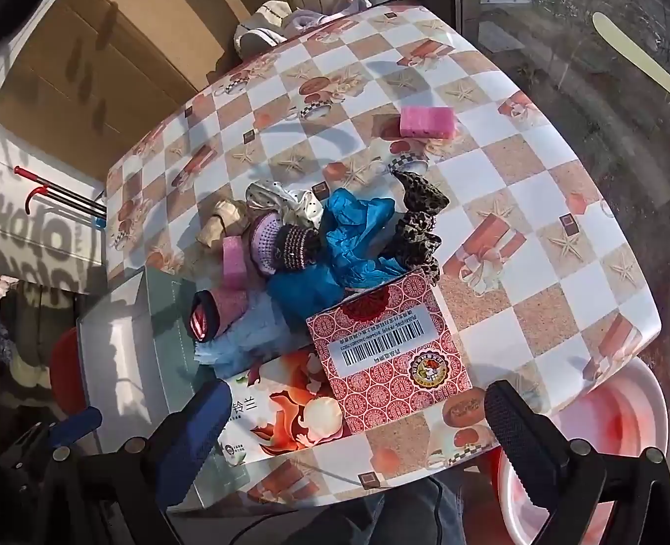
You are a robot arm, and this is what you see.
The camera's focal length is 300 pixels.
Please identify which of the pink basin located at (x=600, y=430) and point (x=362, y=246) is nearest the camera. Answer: Point (x=362, y=246)
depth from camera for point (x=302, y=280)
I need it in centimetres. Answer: 30.3 centimetres
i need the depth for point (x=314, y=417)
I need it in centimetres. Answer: 25.2 centimetres
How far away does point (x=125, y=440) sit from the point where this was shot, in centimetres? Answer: 33.9 centimetres
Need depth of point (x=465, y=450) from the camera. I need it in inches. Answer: 10.2 inches
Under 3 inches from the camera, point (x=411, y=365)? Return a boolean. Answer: False
